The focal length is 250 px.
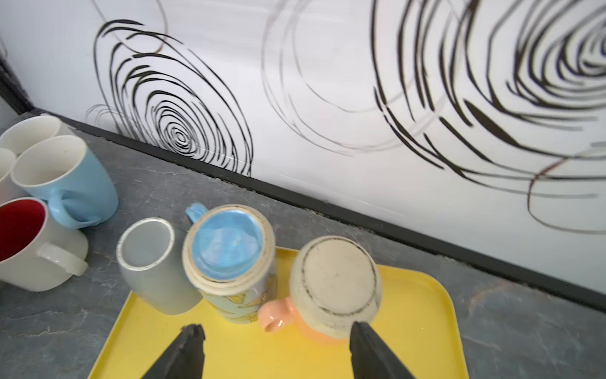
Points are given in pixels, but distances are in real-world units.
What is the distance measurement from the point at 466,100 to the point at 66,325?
49.5 cm

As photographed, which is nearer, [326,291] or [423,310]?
[326,291]

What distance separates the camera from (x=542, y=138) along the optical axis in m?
0.258

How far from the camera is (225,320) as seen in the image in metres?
0.276

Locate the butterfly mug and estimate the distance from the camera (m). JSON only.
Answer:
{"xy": [229, 243], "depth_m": 0.211}

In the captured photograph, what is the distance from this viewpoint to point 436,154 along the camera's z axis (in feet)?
0.994

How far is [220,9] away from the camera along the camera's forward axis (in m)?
0.267

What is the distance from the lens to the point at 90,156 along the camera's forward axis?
0.286 meters

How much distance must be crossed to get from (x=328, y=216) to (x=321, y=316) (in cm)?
19.8

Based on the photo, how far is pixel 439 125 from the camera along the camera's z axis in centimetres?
28.0

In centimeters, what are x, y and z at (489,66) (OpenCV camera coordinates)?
(15.8, -9.9, 23.2)

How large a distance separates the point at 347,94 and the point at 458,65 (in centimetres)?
10.2

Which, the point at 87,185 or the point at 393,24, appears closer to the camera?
the point at 393,24

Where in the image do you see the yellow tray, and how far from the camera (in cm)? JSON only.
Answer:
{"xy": [276, 376], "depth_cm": 25.1}

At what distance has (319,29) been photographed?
252 mm

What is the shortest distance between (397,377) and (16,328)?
16.64 inches

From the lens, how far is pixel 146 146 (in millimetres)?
459

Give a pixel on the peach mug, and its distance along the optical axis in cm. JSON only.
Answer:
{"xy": [336, 285], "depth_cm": 22.0}

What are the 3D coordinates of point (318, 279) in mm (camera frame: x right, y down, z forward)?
(13, 76, 221)

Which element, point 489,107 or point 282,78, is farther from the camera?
point 282,78
